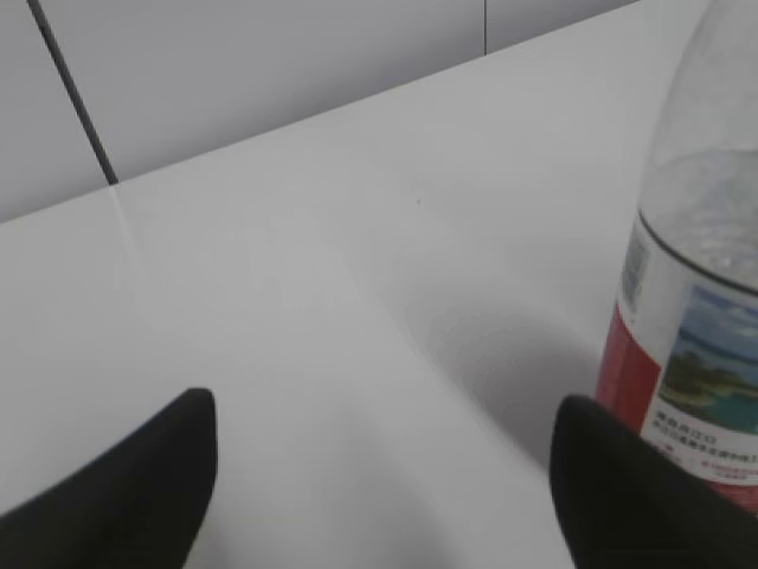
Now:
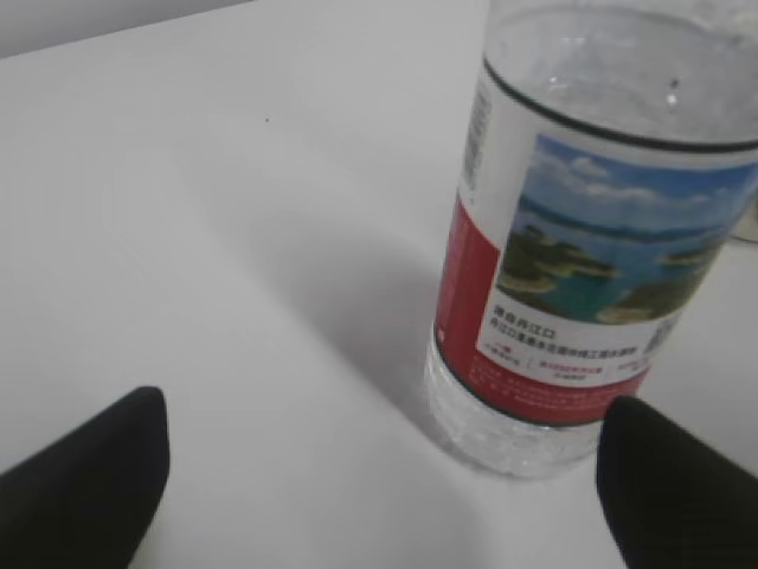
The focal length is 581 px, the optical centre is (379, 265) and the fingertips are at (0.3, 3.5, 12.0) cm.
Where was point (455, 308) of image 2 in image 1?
[618, 405]
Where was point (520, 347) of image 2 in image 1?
[682, 448]
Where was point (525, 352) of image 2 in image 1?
[686, 453]
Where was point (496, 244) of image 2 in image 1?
[658, 362]
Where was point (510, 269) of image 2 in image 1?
[671, 383]
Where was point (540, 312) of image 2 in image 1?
[701, 421]
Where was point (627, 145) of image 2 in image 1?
out of view
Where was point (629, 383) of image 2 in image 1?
out of view
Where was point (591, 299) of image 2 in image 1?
[749, 415]
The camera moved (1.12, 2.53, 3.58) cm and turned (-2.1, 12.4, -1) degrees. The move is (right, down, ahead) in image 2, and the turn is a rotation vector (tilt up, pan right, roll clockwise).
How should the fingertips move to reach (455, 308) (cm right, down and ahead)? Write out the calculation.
Match in image 1: (618, 405)
Lens distortion: small
Without the rotation = (618, 405) rotated by (2.1, -12.4, 1) degrees = (478, 378)
Parallax in y = 378 - 308 = 70 px
Pixels from centre = 378 - 265 = 113 px
Depth = (focal length * move down - pixels from centre * move ahead) / parallax = (581 * 2.53 - 113 * 3.58) / 70 = (1469.93 - 404.54) / 70 = 1065.39 / 70 = 15.2 cm
Right of the camera = (x - centre x) * depth / focal length = (455 - 379) * 15.2 / 581 = 2.0 cm
Down from the camera = (y - centre y) * depth / focal length = (308 - 265) * 15.2 / 581 = 1.1 cm
Offset = (right, down, depth) - fingertips = (2.0, 1.1, 15.2) - (0.3, 3.5, 12.0) = (1.7, -2.4, 3.2) cm
If I closed now, would that point be between the fingertips? no
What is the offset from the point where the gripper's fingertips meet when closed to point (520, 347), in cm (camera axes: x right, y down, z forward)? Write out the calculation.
Match in image 1: (682, 448)
Lens distortion: small
Without the rotation = (682, 448) rotated by (2.1, -12.4, 1) degrees = (531, 415)
Parallax in y = 415 - 347 = 68 px
Pixels from centre = 415 - 265 = 150 px
Depth = (focal length * move down - pixels from centre * move ahead) / parallax = (581 * 2.53 - 150 * 3.58) / 68 = (1469.93 - 537) / 68 = 932.93 / 68 = 13.7 cm
Right of the camera = (x - centre x) * depth / focal length = (520 - 379) * 13.7 / 581 = 3.3 cm
Down from the camera = (y - centre y) * depth / focal length = (347 - 265) * 13.7 / 581 = 1.9 cm
Offset = (right, down, depth) - fingertips = (3.3, 1.9, 13.7) - (0.3, 3.5, 12.0) = (3.0, -1.6, 1.7) cm
If I closed now, would that point be between the fingertips? no
